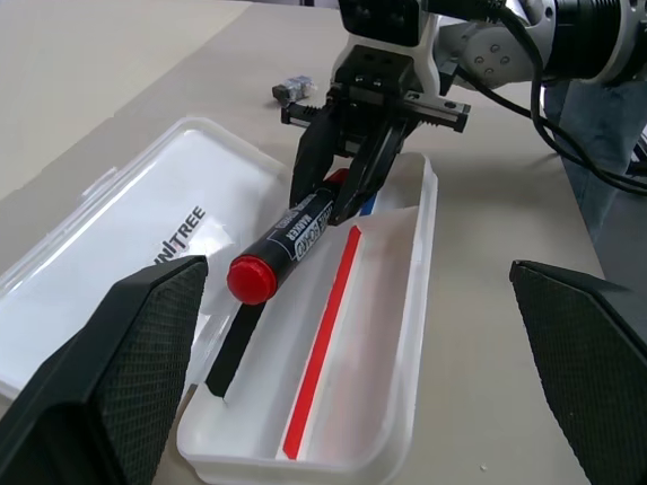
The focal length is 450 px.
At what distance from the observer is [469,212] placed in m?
0.29

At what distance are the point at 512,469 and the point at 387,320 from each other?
0.08 meters

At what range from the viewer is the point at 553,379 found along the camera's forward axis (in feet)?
0.27

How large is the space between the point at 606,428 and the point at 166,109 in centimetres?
42.1

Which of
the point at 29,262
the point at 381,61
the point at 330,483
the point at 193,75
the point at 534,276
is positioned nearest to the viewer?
the point at 534,276

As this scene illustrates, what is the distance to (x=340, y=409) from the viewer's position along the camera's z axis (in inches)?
7.25

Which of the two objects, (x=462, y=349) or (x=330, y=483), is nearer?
(x=330, y=483)

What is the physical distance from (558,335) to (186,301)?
0.07m

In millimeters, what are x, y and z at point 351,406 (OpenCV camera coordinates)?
(12, 69, 185)

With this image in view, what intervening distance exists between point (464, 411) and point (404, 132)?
0.14 m

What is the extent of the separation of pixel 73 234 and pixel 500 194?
26.2 centimetres

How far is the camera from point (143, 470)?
69 mm

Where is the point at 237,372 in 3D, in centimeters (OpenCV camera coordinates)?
(-3.8, 5.8, 19.9)

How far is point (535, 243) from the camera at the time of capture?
27.1 cm

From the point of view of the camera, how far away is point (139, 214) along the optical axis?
22.0cm

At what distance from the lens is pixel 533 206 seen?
11.77 inches

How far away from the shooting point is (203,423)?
176 millimetres

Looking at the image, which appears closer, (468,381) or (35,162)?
(468,381)

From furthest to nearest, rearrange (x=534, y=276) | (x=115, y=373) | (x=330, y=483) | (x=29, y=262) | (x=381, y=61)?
(x=381, y=61) → (x=29, y=262) → (x=330, y=483) → (x=534, y=276) → (x=115, y=373)

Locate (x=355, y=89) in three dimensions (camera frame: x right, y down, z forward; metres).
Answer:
(0.016, -0.080, 0.234)

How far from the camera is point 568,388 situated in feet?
0.26

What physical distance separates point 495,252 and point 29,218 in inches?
11.78
